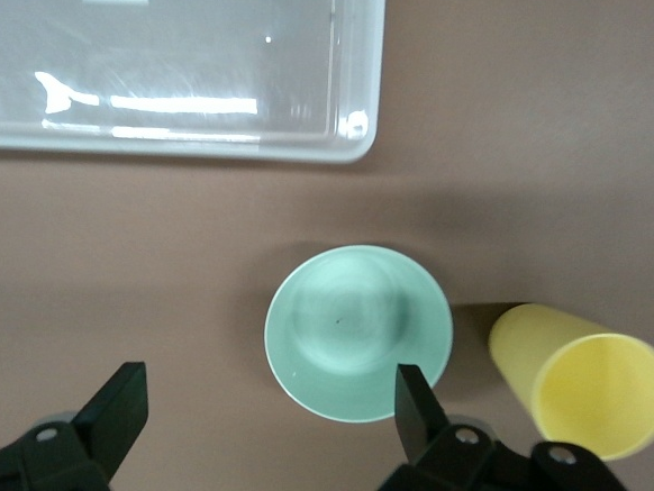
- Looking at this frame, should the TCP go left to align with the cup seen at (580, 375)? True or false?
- False
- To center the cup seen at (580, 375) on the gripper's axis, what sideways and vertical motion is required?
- Right by 20.1 cm, down by 5.0 cm
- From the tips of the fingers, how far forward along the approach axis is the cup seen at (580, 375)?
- 12.4 cm
